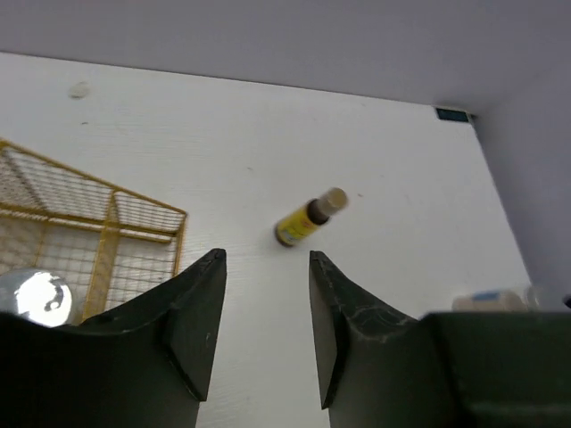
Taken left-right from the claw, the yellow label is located 29 mm to the right.
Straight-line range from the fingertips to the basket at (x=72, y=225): 380 mm.
